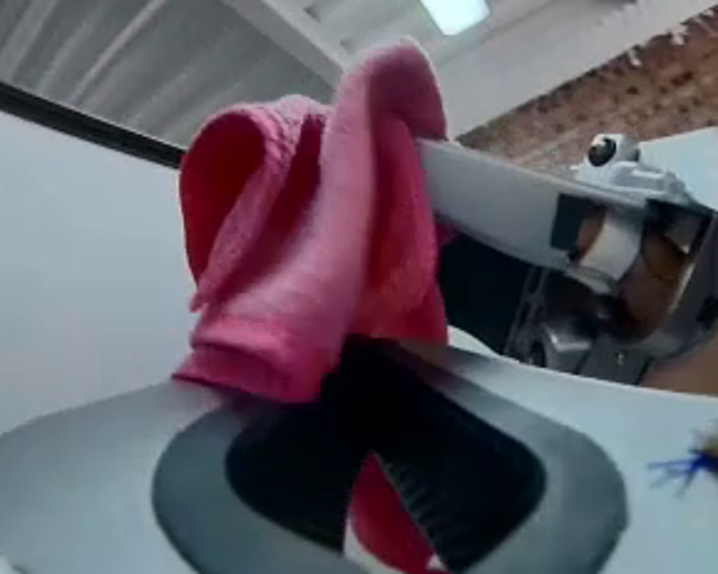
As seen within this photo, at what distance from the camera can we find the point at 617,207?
0.107 metres

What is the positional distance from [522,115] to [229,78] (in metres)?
1.478

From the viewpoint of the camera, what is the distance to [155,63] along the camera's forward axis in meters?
1.429

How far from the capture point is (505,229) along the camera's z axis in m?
0.117

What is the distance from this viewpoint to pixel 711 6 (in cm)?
97.8

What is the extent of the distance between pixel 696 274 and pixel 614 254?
3.4 cm

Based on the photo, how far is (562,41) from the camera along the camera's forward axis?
142.0 cm

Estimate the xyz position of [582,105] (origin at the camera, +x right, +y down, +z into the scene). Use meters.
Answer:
(1.036, -0.781, 1.391)

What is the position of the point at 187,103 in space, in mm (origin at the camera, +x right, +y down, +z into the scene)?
(-926, -888, 1728)

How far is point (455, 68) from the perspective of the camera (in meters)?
1.804

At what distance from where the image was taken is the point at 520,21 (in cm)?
155.8

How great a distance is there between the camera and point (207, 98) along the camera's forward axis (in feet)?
5.659

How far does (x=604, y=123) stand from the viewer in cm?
134.2

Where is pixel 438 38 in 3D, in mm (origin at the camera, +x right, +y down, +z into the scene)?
(396, -1263, 1605)
